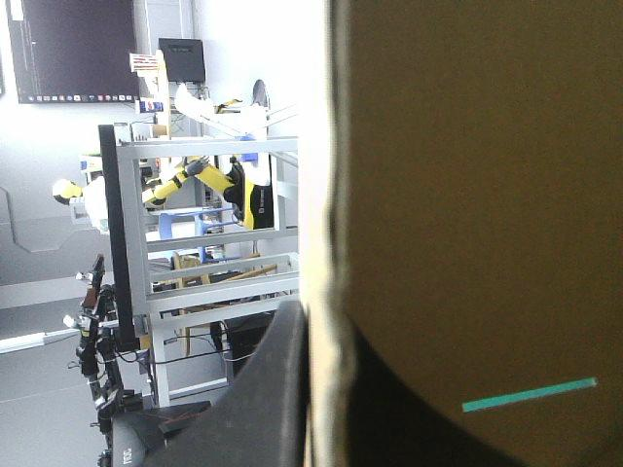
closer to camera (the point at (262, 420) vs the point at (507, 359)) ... the point at (262, 420)
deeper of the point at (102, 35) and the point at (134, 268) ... the point at (102, 35)
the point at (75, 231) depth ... 409.4 cm
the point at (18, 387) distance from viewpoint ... 283.9 cm
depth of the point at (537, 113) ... 8.6 cm
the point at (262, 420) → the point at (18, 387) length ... 339.3 cm
